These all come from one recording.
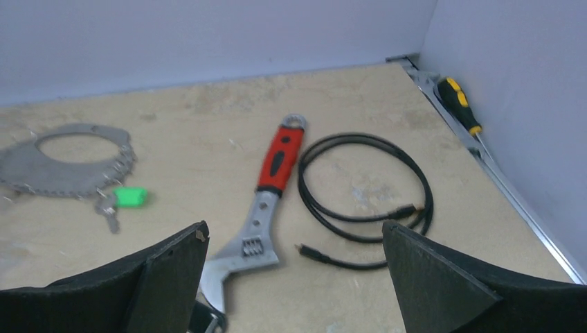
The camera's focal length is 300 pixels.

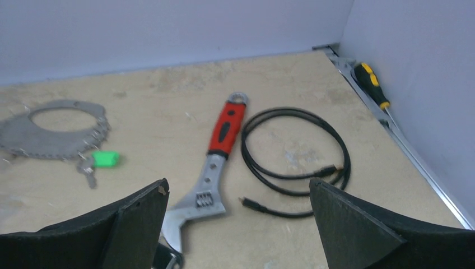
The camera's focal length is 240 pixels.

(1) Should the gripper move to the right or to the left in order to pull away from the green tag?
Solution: Right
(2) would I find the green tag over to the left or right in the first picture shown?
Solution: Left
